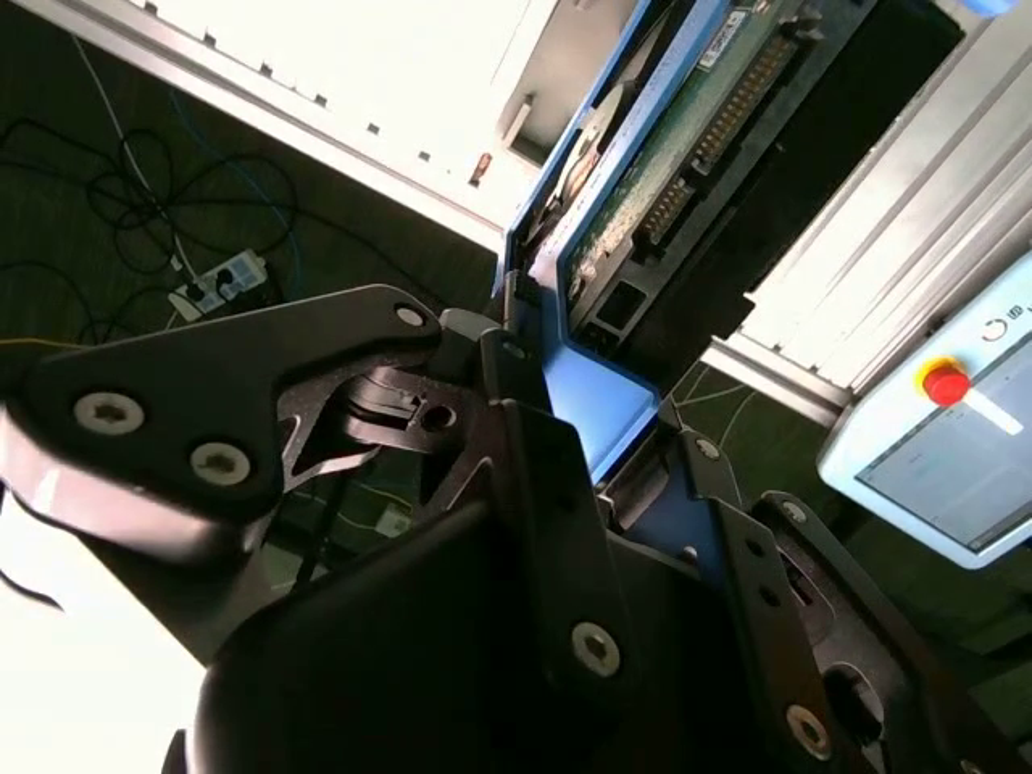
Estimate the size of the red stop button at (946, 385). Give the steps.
Actual size ~ 3.0 cm
Edges: (932, 371), (960, 399)
Size in pixels = sqrt((960 - 932)**2 + (399 - 371)**2) = 40 px
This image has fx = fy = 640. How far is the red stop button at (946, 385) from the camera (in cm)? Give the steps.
Depth = focal length * actual size / size in pixels = 640 * 3.0 / 40 = 48.0 cm
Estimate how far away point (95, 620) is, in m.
0.07
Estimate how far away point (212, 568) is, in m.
0.07
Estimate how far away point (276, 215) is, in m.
1.33
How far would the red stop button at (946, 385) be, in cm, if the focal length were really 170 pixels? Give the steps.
Depth = focal length * actual size / size in pixels = 170 * 3.0 / 40 = 12.8 cm
